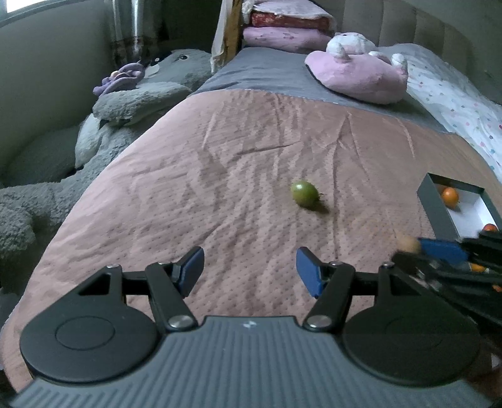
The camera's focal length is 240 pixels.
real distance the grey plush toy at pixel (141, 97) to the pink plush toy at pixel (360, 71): 703 millimetres.
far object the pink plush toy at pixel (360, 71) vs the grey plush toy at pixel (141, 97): The grey plush toy.
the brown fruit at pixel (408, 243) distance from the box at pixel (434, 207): 165 millimetres.
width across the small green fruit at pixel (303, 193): 38 millimetres.
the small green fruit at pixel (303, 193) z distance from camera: 280 millimetres.
